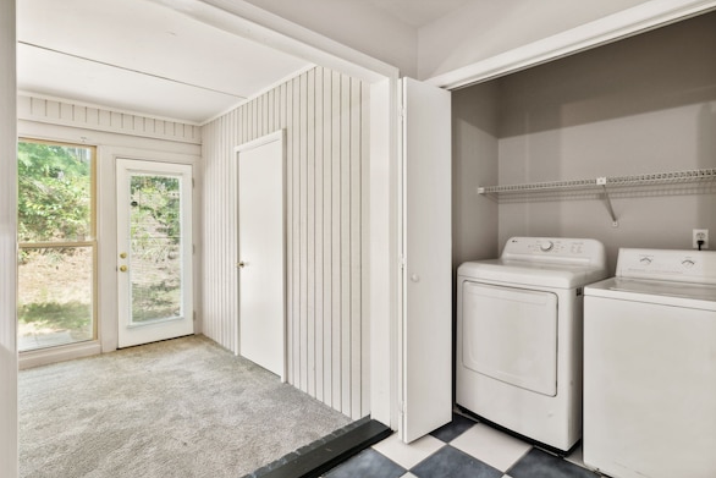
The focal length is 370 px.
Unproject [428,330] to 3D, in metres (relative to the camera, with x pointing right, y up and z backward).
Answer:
(0.42, -0.55, -2.23)

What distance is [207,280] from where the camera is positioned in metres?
4.54

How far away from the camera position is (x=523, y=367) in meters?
2.10

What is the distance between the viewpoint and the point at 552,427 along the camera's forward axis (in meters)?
1.99

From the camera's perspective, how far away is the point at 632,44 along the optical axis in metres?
2.32

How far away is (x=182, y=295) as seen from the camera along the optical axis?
4.53 metres

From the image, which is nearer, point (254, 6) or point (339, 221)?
point (254, 6)

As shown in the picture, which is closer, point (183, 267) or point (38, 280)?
point (38, 280)

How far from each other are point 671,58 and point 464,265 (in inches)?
69.5

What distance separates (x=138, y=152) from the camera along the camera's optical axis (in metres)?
4.16

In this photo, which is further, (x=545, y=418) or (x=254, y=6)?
(x=545, y=418)

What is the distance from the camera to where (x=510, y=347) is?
7.07 ft

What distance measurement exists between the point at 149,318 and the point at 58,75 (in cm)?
254

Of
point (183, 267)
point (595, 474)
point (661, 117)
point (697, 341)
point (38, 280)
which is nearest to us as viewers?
point (697, 341)

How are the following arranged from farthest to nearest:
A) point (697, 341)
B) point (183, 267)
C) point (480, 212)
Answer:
1. point (183, 267)
2. point (480, 212)
3. point (697, 341)

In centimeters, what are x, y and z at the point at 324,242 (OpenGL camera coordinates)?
(-25, -3, -279)

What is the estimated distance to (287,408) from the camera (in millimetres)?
2735

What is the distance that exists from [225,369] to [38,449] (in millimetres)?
1367

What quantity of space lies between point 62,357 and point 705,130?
5448mm

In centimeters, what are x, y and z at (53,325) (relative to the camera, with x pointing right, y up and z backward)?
(-297, -85, -378)

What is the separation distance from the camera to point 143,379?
3292mm

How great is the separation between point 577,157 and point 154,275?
4.36 meters

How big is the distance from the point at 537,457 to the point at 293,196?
2.39m
